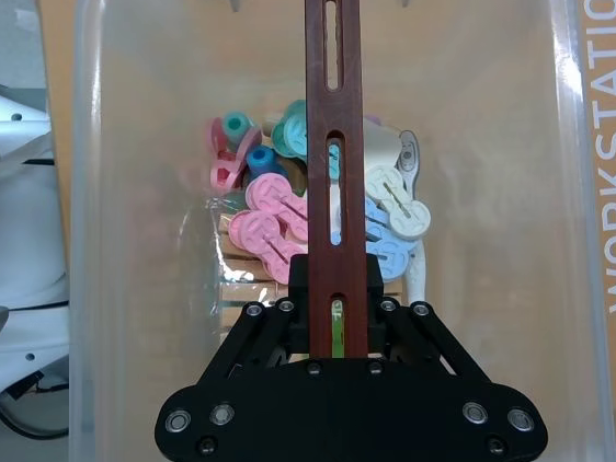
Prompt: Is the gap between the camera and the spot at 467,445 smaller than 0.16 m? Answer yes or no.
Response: Yes.

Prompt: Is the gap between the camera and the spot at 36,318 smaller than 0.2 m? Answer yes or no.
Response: No.

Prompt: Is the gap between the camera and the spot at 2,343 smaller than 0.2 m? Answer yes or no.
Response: No.

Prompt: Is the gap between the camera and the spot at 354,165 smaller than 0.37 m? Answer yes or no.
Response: Yes.

